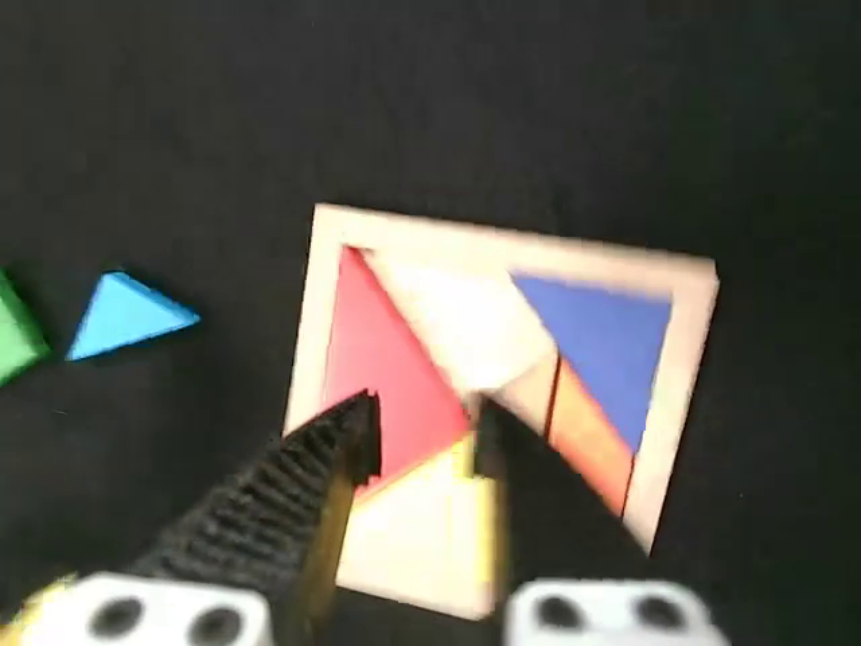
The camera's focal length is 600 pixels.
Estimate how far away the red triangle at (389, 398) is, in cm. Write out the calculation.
Actual size ≈ 5.7 cm
Endpoints: (336, 303), (424, 460)
Size in the image = √((424 - 336)² + (460 - 303)²) = 180 px
Depth = focal length × actual size / size in the image = 600 × 5.7 / 180 = 19.0 cm
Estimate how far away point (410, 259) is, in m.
0.181
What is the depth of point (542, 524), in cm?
9.1
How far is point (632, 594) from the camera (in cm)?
7.8
